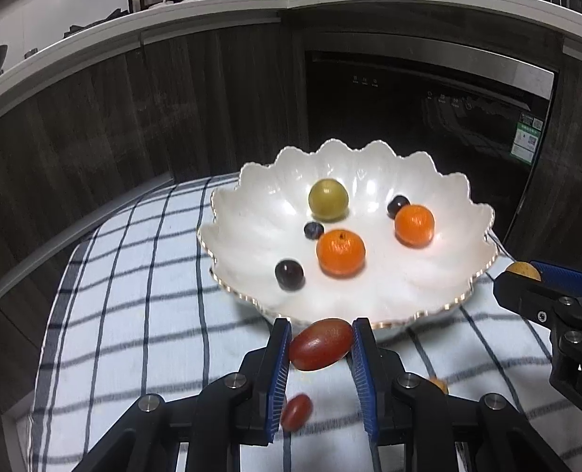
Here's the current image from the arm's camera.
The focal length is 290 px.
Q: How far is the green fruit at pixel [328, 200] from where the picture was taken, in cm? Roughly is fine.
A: Its depth is about 33 cm.
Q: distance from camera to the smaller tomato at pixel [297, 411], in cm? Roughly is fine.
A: I'd say 18 cm.
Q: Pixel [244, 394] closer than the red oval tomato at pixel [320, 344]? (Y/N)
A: Y
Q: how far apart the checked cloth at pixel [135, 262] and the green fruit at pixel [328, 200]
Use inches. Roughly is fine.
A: I get 10 in.
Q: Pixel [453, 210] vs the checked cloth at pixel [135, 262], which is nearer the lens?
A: Pixel [453, 210], it seems.
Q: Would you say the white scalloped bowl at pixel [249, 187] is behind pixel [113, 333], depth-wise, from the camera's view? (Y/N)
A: Y
